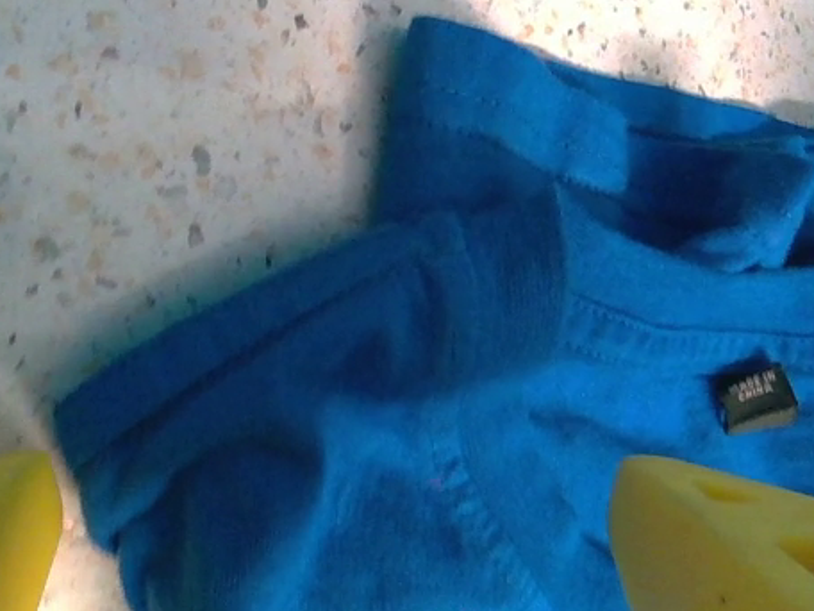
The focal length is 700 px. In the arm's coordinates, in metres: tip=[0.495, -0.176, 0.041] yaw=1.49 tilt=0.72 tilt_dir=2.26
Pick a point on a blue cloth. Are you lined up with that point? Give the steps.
Blue cloth: at (352, 467)
Spot straight below the gripper: (328, 488)
Offset right in the picture: about 0.005 m
Offset up in the picture: about 0.001 m
Picture right, in the arm's axes = (cos(yaw), sin(yaw)) = (cos(1.49), sin(1.49)) = (0.081, 0.997)
Picture up, in the arm's axes = (-sin(yaw), cos(yaw)) = (-0.997, 0.081)
Move = offset right * picture right + offset up * picture up = 0.005 * (0.081, 0.997) + 0.001 * (-0.997, 0.081) = (-0.001, 0.005) m
New position = tip + move = (0.495, -0.176) + (-0.001, 0.005) = (0.494, -0.171) m
Distance to move = sqrt((-0.001)^2 + 0.005^2) = 0.005 m
Lined up (within 0.02 m)? 0.005 < 0.02, so yes
